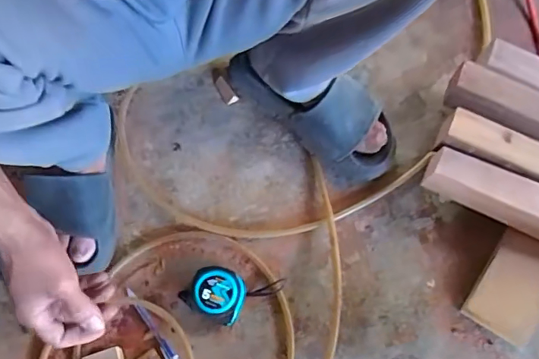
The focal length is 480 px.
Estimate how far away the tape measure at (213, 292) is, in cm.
56.9
